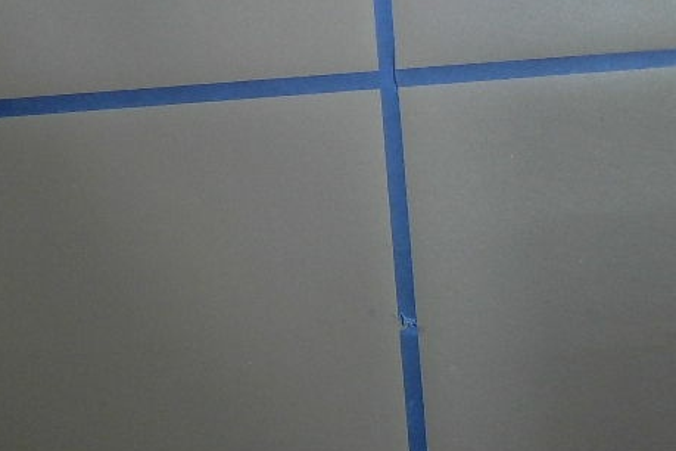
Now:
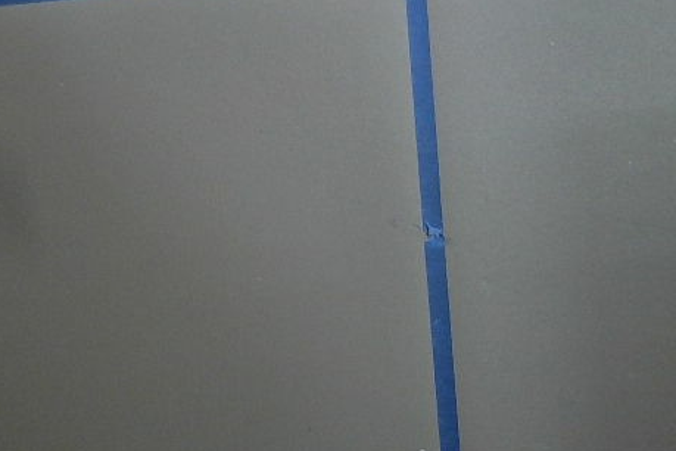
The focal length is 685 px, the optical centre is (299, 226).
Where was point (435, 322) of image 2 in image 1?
[409, 403]
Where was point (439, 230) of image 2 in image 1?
[413, 320]
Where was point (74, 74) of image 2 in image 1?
[85, 177]
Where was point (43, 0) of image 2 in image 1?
[60, 112]
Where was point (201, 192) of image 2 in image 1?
[197, 283]
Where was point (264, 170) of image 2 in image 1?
[255, 264]
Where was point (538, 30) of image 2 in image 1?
[498, 143]
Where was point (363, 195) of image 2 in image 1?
[344, 287]
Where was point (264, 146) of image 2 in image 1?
[255, 243]
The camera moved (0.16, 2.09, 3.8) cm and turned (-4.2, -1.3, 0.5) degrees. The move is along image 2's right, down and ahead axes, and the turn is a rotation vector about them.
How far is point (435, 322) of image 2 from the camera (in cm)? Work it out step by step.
In image 1: (409, 403)
Lens distortion: small
Without the rotation = (409, 403) rotated by (4.2, 1.3, -0.5) degrees = (424, 350)
Disparity in y = 350 - 322 = 28 px
Pixels from centre = 350 - 226 = 124 px
Depth = (focal length × move down - pixels from centre × move ahead) / disparity = (685 × 2.09 - 124 × 3.8) / 28 = (1431.65 - 471.2) / 28 = 960.45 / 28 = 34.3 cm
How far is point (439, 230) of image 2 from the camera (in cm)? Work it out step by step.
In image 1: (413, 320)
Lens distortion: small
Without the rotation = (413, 320) rotated by (4.2, 1.3, -0.5) degrees = (429, 268)
Disparity in y = 268 - 230 = 38 px
Pixels from centre = 268 - 226 = 42 px
Depth = (focal length × move down - pixels from centre × move ahead) / disparity = (685 × 2.09 - 42 × 3.8) / 38 = (1431.65 - 159.6) / 38 = 1272.05 / 38 = 33.5 cm
